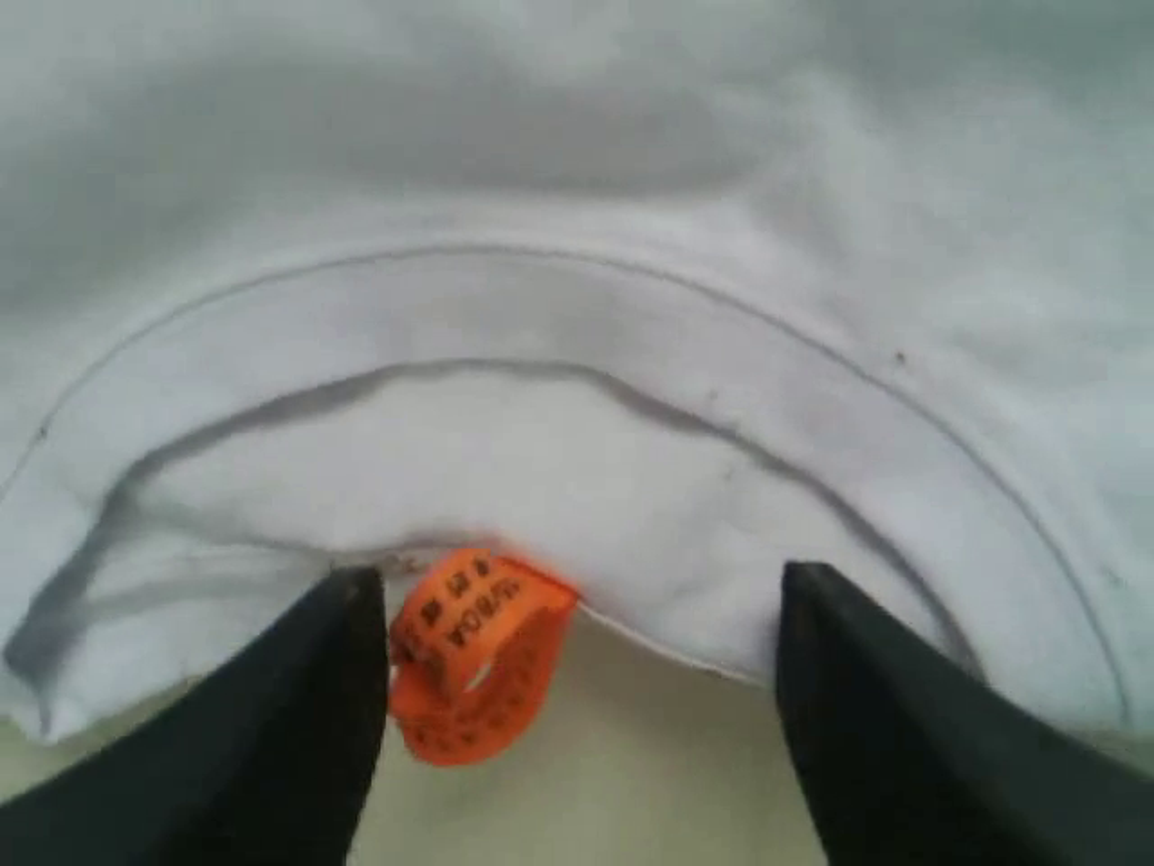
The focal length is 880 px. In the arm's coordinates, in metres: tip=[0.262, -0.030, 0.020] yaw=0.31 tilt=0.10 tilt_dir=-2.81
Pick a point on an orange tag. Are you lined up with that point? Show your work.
Orange tag: pixel (478, 632)
Spot straight below the gripper: (601, 527)
Error right in the picture: about -0.017 m
Error up in the picture: about -0.010 m
Picture right, in the arm's axes = (cos(yaw), sin(yaw)) = (cos(0.31), sin(0.31)) = (0.952, 0.305)
Picture up, in the arm's axes = (-sin(yaw), cos(yaw)) = (-0.305, 0.952)
Move = error right * picture right + error up * picture up = -0.017 * (0.952, 0.305) + (-0.010) * (-0.305, 0.952) = (-0.013, -0.015) m
Target = tip + move = (0.262, -0.030) + (-0.013, -0.015) = (0.249, -0.045) m
Distance to move = sqrt((-0.013)^2 + (-0.015)^2) = 0.01985 m
Lined up (within 0.02 m)? 0.01985 < 0.02, so yes
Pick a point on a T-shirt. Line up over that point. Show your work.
T-shirt: pixel (675, 298)
Spot straight below the gripper: (601, 527)
Error right in the picture: about 0.011 m
Error up in the picture: about 0.037 m
Picture right, in the arm's axes = (cos(yaw), sin(yaw)) = (cos(0.31), sin(0.31)) = (0.952, 0.305)
Picture up, in the arm's axes = (-sin(yaw), cos(yaw)) = (-0.305, 0.952)
Move = error right * picture right + error up * picture up = 0.011 * (0.952, 0.305) + 0.037 * (-0.305, 0.952) = (-0.001, 0.039) m
Target = tip + move = (0.262, -0.030) + (-0.001, 0.039) = (0.261, 0.009) m
Distance to move = sqrt((-0.001)^2 + 0.039^2) = 0.039 m
Already lined up (within 0.02 m)? 0.039 >= 0.02, so no
